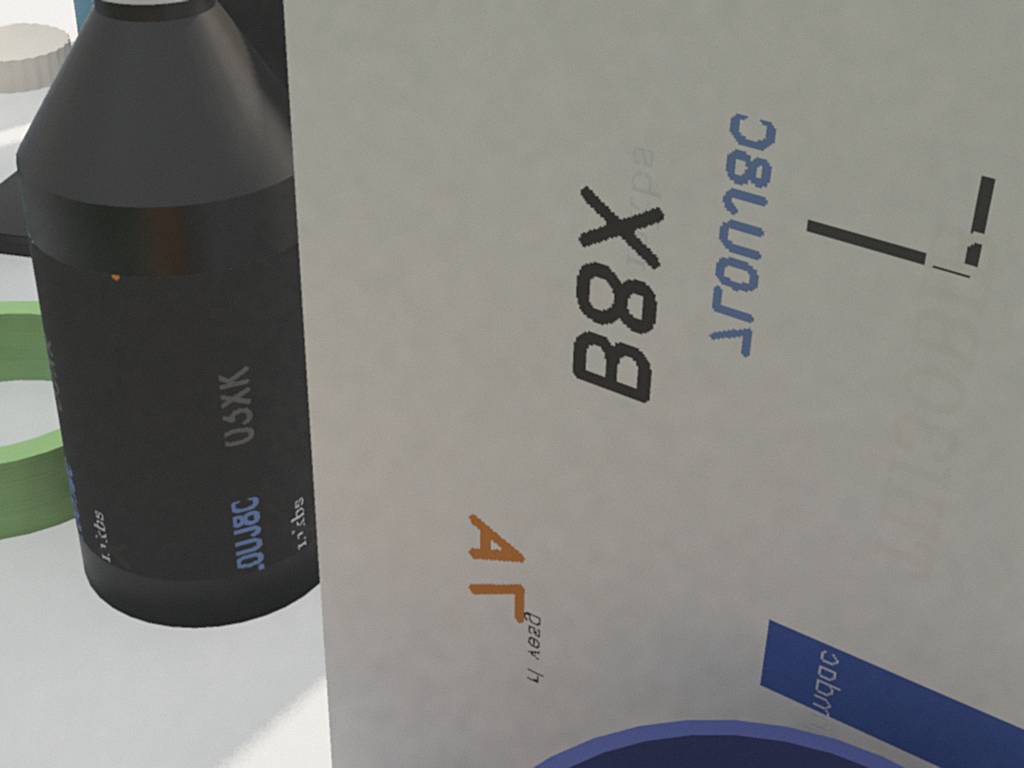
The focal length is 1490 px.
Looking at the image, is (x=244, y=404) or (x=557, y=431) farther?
(x=244, y=404)

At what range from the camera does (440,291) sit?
24.1cm

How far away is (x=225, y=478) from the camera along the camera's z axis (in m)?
0.35

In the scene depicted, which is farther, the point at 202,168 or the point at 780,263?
the point at 202,168

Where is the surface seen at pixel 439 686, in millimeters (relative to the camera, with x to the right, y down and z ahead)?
(-14, 58, 287)

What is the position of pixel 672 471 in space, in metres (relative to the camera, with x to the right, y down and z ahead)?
(0.025, 0.013, 0.229)

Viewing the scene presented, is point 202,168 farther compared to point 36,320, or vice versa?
point 36,320

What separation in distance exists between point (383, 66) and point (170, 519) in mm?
161

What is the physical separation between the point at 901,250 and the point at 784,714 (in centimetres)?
8.4

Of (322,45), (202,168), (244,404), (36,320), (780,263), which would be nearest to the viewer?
(780,263)

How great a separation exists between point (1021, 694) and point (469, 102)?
116 millimetres

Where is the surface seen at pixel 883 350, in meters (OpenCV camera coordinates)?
(0.049, -0.004, 0.198)

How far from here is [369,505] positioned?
0.905 feet

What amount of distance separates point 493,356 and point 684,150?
0.05 m

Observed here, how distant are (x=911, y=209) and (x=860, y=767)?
7.7 centimetres

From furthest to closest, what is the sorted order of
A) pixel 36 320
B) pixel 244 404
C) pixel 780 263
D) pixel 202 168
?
1. pixel 36 320
2. pixel 244 404
3. pixel 202 168
4. pixel 780 263

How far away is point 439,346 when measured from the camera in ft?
0.81

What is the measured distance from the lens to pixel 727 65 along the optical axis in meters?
0.19

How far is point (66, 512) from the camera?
1.331ft

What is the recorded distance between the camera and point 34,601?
37.8cm

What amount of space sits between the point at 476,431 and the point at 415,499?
24 millimetres

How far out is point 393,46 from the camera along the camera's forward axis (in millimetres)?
225

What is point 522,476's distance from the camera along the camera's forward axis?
24.9 cm
